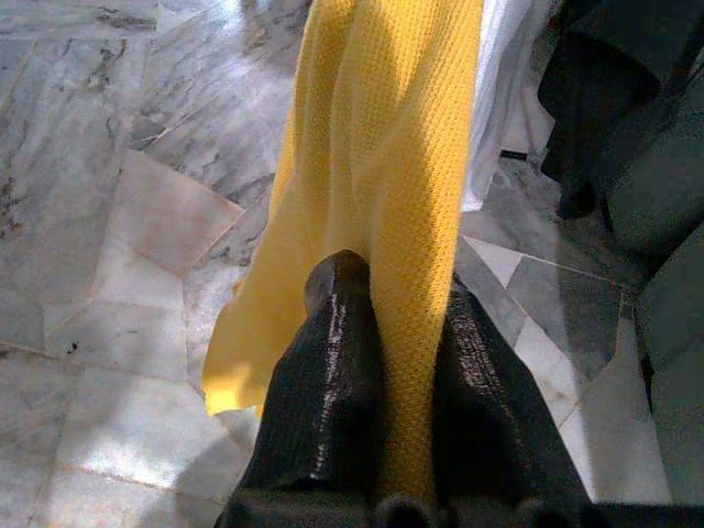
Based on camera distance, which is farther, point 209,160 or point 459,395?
point 209,160

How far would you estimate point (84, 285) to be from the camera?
2.760ft

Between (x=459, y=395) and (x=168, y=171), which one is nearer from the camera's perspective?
(x=459, y=395)

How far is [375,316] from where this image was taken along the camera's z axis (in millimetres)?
66

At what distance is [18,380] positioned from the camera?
2.434ft

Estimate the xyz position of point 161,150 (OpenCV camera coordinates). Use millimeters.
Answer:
(-449, -256, 1042)

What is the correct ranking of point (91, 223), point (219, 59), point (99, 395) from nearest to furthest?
point (99, 395)
point (91, 223)
point (219, 59)

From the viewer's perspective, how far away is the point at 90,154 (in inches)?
39.86

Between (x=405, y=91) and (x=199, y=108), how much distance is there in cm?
118.5

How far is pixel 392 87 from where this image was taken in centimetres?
7.8

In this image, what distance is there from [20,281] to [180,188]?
1.138 feet

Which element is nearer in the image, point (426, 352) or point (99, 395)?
point (426, 352)

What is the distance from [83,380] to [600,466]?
2.963 feet

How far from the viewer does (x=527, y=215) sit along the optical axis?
1045 millimetres

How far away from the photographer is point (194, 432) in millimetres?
722

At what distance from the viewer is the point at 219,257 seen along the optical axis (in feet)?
2.948

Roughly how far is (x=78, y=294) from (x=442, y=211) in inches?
36.67

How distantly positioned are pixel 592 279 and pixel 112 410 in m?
0.961

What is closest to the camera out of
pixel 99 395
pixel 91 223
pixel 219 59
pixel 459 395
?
pixel 459 395

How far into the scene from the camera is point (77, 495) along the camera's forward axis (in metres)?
0.664

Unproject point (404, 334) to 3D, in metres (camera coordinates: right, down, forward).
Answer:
(0.007, 0.011, 0.064)

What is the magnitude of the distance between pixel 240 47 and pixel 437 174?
1406mm

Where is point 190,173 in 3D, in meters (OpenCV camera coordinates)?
(-0.368, -0.196, 1.011)
